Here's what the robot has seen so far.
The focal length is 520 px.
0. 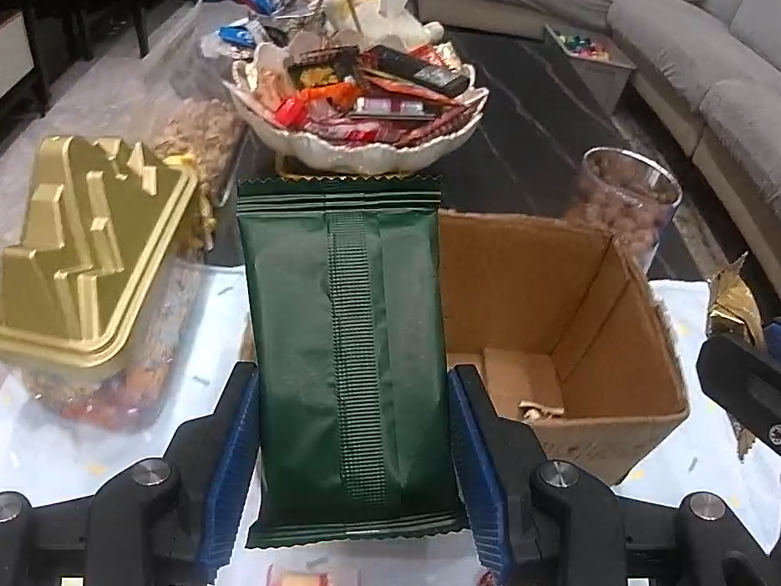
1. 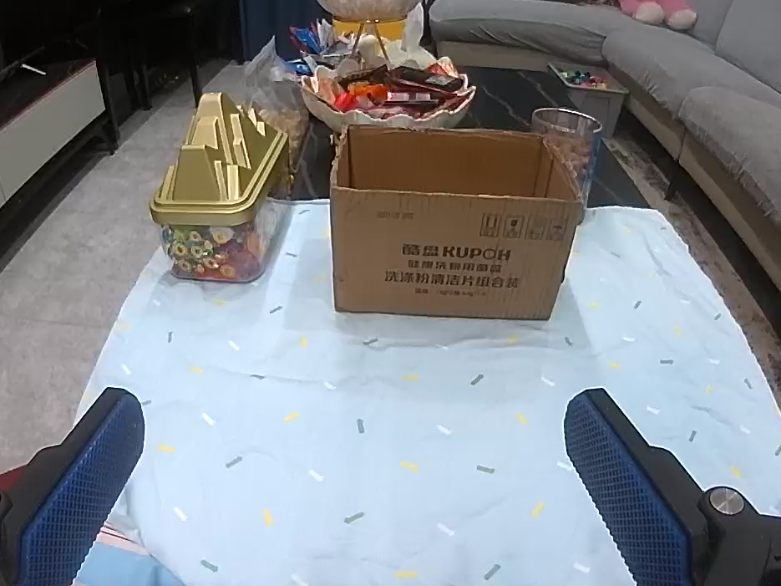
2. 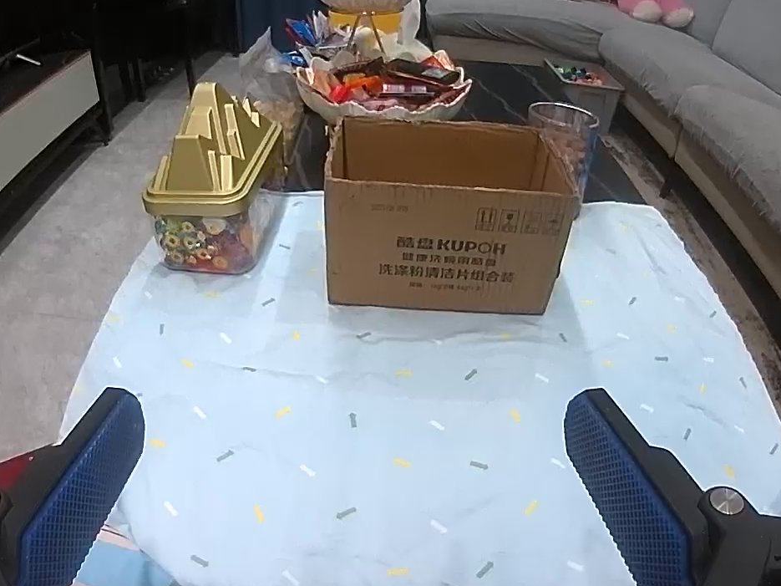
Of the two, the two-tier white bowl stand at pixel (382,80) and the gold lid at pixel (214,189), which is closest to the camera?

gold lid

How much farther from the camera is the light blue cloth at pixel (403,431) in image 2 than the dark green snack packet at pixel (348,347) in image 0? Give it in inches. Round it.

12

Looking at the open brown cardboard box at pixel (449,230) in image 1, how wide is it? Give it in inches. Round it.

9

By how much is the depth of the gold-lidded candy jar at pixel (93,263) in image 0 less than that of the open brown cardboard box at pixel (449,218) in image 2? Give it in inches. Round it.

6

